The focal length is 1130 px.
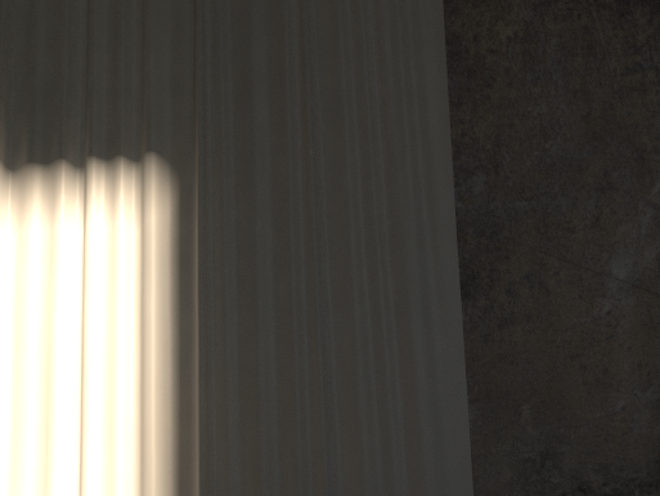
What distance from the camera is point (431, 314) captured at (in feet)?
22.5

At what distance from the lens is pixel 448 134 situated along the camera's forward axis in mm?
7250

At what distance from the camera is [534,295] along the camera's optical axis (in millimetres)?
6977

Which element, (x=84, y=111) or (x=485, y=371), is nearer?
(x=485, y=371)

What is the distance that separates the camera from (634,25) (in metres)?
7.49

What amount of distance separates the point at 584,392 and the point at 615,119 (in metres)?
1.81

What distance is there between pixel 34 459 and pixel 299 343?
176 cm

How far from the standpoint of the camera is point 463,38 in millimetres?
7619

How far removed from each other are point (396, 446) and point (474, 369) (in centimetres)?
70

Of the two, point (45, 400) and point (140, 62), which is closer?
point (45, 400)

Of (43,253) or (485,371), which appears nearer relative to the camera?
(485,371)

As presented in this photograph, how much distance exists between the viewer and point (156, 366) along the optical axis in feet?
22.8

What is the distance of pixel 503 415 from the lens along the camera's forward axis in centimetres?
675

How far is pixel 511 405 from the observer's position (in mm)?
6771

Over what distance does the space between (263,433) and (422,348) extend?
108 centimetres

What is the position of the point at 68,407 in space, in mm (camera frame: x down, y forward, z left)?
(988, 7013, 1605)

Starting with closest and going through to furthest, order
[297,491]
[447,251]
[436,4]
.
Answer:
[297,491] → [447,251] → [436,4]

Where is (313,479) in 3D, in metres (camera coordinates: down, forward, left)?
(1.37, 6.61, 0.10)

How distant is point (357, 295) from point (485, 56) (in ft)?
6.15

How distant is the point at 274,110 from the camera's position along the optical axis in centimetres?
746

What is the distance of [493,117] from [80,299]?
2.89 m

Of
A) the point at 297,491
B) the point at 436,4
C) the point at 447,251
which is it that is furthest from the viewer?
the point at 436,4

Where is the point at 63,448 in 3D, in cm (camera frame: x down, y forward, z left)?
(122, 690, 162)
